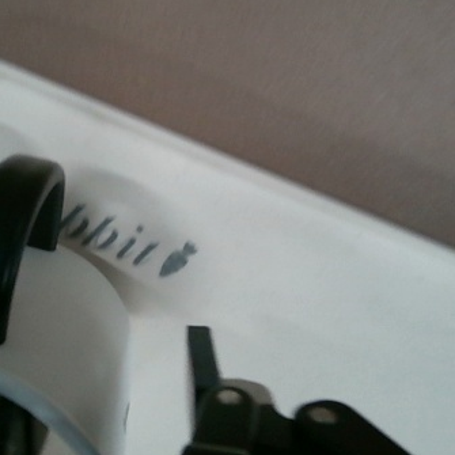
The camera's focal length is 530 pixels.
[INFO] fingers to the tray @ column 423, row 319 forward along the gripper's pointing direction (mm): 30
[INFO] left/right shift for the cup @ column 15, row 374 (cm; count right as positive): -1.9
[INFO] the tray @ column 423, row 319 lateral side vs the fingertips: right
